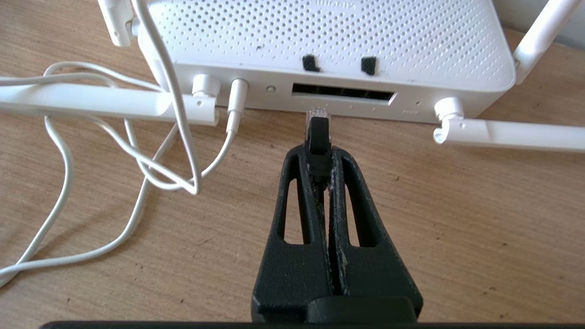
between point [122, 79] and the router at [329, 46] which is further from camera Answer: point [122, 79]
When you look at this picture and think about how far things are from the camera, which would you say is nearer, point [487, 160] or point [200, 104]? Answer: point [200, 104]
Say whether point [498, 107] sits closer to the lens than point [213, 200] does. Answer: No.
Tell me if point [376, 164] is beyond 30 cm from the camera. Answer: No.
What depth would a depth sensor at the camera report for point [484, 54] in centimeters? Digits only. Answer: 14.9
